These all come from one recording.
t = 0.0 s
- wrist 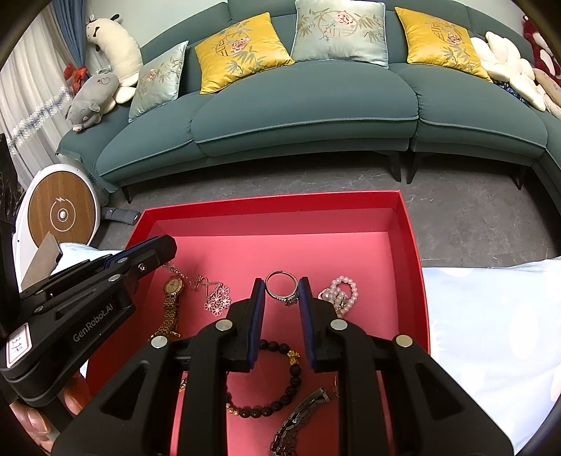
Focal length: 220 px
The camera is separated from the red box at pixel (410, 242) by 11.7cm.
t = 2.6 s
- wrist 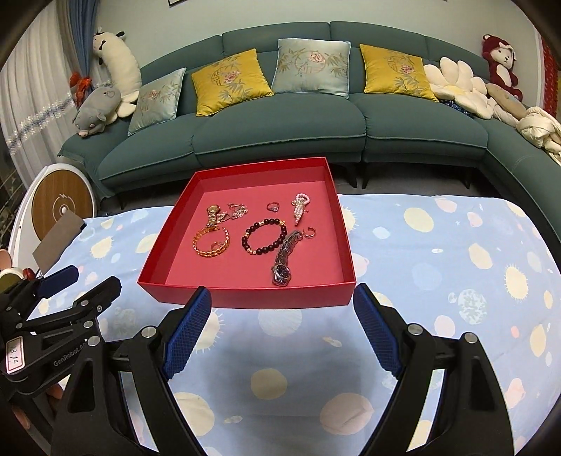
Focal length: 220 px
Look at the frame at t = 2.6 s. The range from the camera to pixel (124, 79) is 104.0cm.
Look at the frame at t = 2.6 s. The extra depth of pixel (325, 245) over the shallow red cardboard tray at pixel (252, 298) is 7.3cm.
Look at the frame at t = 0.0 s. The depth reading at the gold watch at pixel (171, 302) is 16.9cm.
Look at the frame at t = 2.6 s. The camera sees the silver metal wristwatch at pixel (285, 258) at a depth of 26.4cm.
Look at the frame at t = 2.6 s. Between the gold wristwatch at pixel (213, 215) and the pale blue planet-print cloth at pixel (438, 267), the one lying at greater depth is the gold wristwatch.
